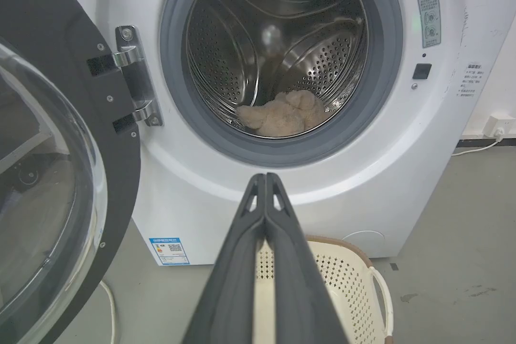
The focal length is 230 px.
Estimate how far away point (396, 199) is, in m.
0.461
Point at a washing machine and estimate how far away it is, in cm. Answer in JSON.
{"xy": [112, 81], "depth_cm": 27.8}
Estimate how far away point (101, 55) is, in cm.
25.9
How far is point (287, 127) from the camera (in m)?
0.574
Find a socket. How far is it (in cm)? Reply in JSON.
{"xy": [500, 121], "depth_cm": 93.1}
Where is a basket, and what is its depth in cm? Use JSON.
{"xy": [348, 271], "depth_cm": 49.9}
